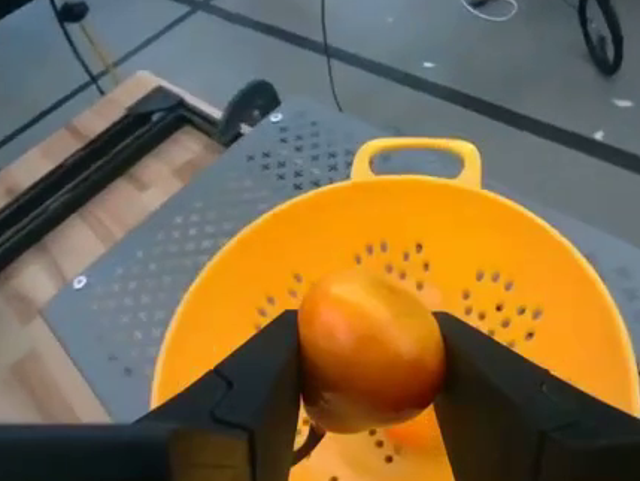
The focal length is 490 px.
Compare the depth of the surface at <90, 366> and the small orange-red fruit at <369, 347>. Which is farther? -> the surface at <90, 366>
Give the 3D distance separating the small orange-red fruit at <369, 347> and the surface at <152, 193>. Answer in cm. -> about 54.1 cm
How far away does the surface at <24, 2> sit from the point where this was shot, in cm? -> about 80.6 cm
